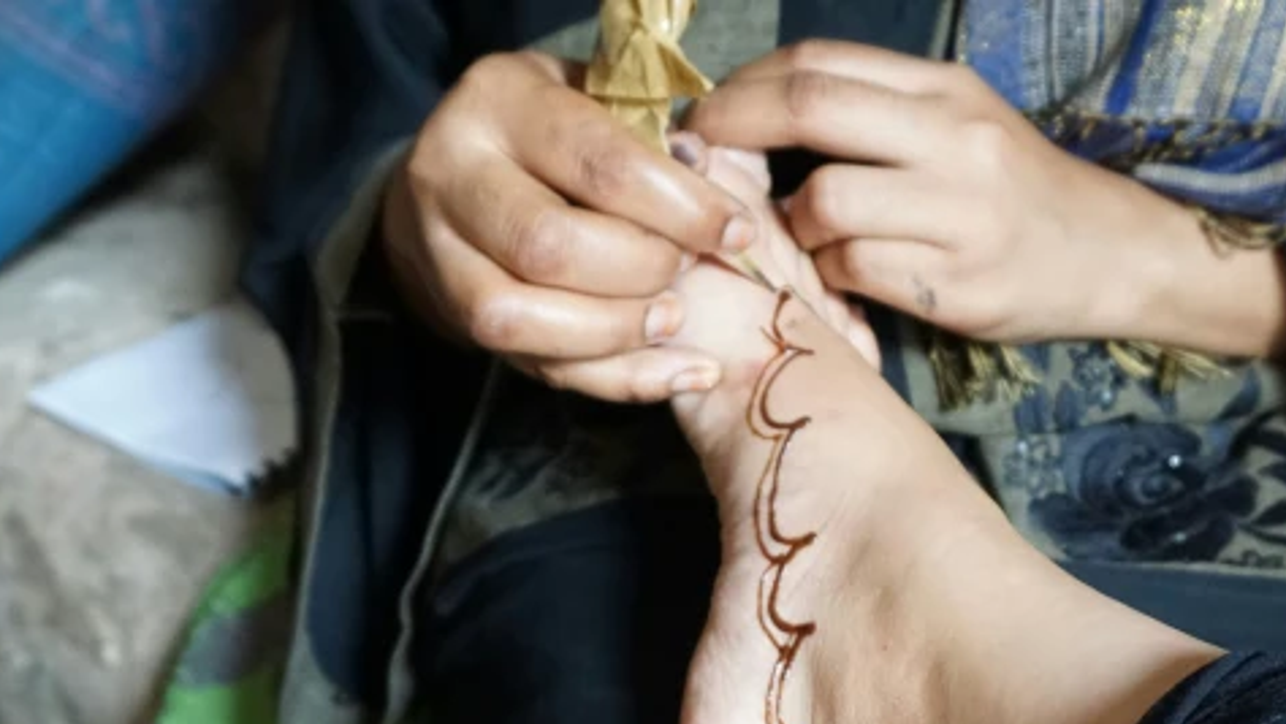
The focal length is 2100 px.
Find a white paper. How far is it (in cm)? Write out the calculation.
Pixel: (188, 399)
Edges: (31, 394), (291, 402)
Size in the image = √((291 − 31)² + (402 − 394)²) = 260 px
Physical size ≈ 13.0 cm
Depth = focal length × physical size / size in the image = 2100 × 13.0 / 260 = 105.0 cm
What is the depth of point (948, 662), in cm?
57.7
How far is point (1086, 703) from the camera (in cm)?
53.7
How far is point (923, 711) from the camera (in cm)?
58.2
